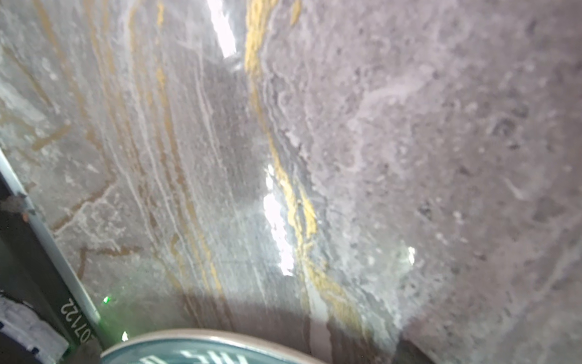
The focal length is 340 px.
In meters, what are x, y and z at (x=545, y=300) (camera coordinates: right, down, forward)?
(0.057, 0.025, 0.087)

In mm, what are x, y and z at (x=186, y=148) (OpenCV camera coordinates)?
(-28, -8, 85)

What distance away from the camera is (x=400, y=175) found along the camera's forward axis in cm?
7.8

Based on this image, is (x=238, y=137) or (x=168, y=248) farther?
(x=168, y=248)

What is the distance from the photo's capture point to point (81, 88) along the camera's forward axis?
82 millimetres

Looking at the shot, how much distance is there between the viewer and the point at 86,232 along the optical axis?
0.109m

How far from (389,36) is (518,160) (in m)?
0.034

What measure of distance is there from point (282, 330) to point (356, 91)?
0.249ft

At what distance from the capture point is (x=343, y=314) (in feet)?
0.334

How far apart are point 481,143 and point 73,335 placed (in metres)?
0.159

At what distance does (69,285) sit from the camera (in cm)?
13.0

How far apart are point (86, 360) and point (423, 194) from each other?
0.093 metres

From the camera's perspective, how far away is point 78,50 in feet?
0.252

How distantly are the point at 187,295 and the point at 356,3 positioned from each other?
9.7 cm

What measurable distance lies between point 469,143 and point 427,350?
6.0 centimetres

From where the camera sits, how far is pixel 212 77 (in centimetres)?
7.4

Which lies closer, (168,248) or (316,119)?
(316,119)

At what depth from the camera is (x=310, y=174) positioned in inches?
3.23

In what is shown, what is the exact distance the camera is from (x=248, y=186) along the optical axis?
0.284 ft

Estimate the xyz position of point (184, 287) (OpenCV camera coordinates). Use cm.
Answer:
(-3.7, 3.3, 11.2)

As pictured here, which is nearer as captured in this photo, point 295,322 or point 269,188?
point 269,188
